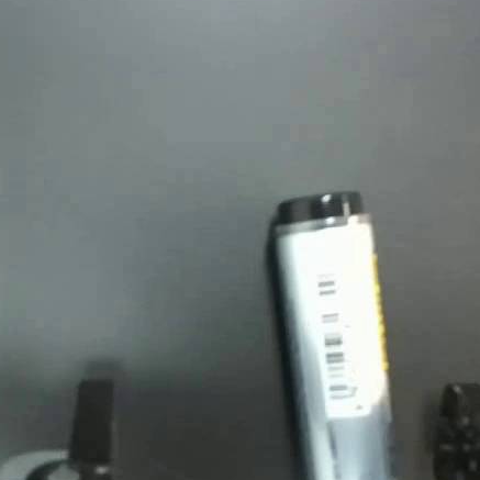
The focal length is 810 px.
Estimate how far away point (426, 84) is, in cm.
16.9
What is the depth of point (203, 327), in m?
0.175
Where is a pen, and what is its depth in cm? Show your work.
Location: (342, 393)
Edges: (289, 404), (389, 392)
Apparent size = sqrt((389 - 289)^2 + (404 - 392)^2) = 101 px
True size ≈ 2.0 cm
Distance from the camera = focal length * true size / apparent size = 810 * 2.0 / 101 = 16.0 cm
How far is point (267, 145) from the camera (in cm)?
17.2
